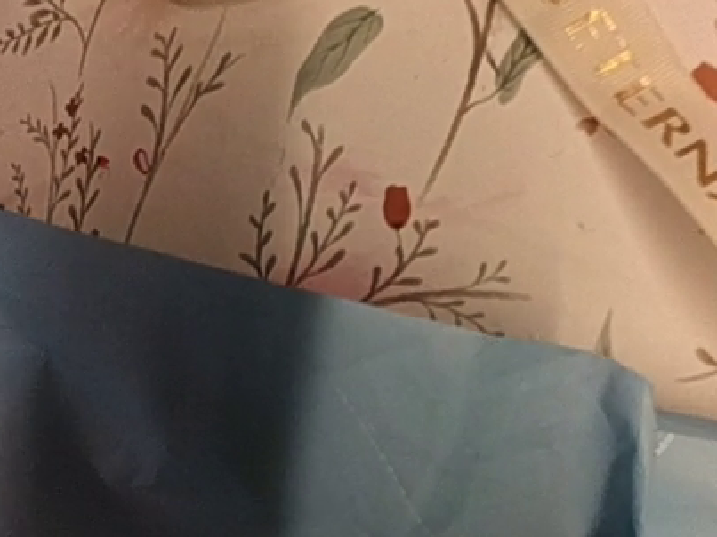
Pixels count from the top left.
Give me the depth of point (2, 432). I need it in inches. 4.5 inches
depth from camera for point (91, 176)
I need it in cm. 12.9 centimeters
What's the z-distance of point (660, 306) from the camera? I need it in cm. 10.5 centimeters
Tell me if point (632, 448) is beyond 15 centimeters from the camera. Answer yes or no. no
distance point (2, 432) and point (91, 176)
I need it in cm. 6.0 centimeters
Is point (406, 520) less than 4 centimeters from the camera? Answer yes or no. no
